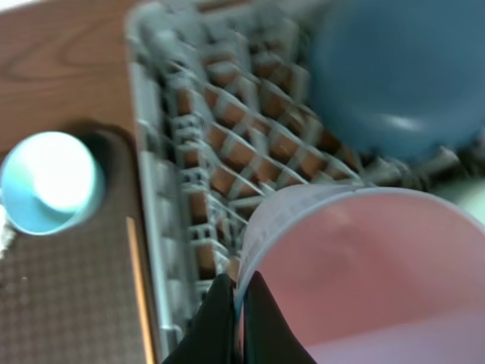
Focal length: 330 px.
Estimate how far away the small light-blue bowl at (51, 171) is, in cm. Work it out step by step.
Physical size ≈ 12.3 cm
Edges: (2, 201), (96, 162)
Size in pixels = √((96 - 2)² + (201 - 162)²) = 102 px
Depth = focal length × physical size / size in pixels = 330 × 12.3 / 102 = 39.8 cm
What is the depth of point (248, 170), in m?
0.377
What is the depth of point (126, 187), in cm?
41.2
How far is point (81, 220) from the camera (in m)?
0.403
